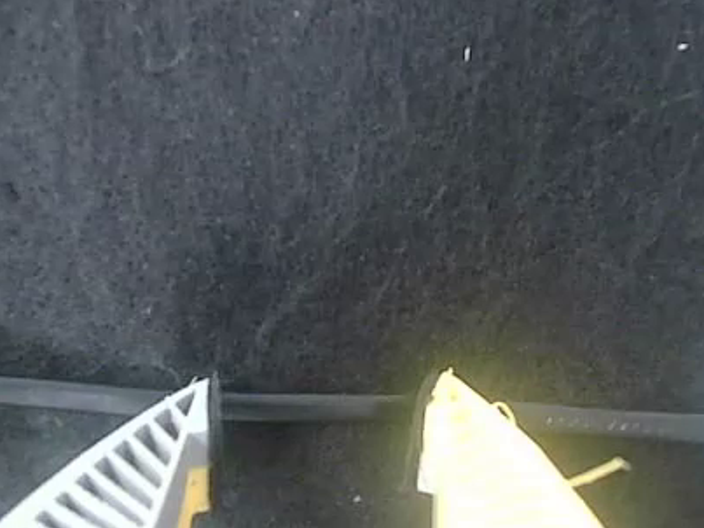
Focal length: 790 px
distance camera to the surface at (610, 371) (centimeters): 12.7
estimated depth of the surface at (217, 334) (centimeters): 11.9
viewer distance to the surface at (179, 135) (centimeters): 11.6
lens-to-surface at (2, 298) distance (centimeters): 11.5
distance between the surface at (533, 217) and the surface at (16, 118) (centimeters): 7.8
